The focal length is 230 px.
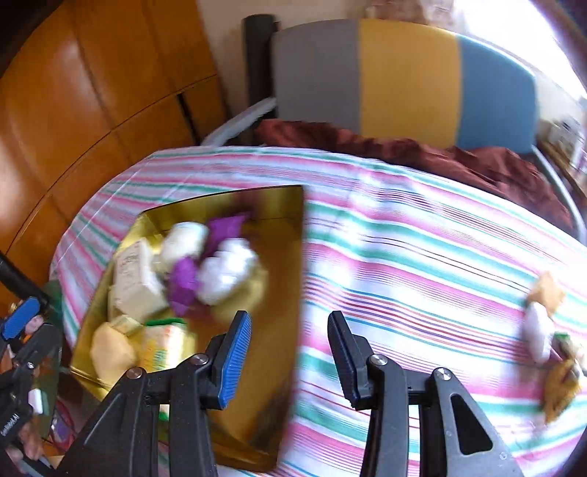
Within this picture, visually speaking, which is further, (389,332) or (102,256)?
(102,256)

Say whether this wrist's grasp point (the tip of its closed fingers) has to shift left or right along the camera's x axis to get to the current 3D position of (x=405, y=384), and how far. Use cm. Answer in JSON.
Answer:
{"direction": "right", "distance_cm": 3.8}

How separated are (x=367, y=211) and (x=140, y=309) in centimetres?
31.3

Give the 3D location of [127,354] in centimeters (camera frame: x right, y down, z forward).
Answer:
(-17.5, 10.7, 18.2)

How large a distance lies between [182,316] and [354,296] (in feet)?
0.627

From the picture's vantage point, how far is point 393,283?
0.213 m

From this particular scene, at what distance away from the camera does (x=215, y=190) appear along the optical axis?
0.380m

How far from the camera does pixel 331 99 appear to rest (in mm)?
705

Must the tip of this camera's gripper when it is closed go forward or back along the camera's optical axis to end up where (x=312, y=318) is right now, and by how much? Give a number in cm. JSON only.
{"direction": "forward", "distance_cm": 8.0}

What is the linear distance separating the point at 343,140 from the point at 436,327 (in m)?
0.399

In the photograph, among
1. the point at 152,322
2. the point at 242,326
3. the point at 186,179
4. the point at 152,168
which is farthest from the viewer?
the point at 152,168

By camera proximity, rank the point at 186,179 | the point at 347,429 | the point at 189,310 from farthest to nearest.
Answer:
the point at 186,179
the point at 189,310
the point at 347,429

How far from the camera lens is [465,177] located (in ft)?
0.956

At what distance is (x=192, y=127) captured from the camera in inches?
38.78

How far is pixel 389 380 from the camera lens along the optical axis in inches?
2.48

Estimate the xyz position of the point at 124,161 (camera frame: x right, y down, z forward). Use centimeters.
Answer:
(-70.9, -41.2, 72.2)

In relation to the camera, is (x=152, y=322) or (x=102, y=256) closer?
(x=152, y=322)

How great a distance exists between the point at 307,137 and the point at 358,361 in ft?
1.682

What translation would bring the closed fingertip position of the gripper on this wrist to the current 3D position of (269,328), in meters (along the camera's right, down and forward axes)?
(-0.020, 0.033, 0.081)

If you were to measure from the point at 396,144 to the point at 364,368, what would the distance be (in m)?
0.401

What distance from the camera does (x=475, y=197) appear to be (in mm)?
266

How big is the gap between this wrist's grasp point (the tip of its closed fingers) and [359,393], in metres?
0.070

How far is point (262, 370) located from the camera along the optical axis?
186 millimetres

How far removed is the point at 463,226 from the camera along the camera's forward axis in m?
0.241

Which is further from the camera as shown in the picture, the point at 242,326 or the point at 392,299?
the point at 392,299

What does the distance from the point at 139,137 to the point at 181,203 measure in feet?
2.700

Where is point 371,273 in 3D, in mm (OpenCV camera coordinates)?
(87, 18, 227)
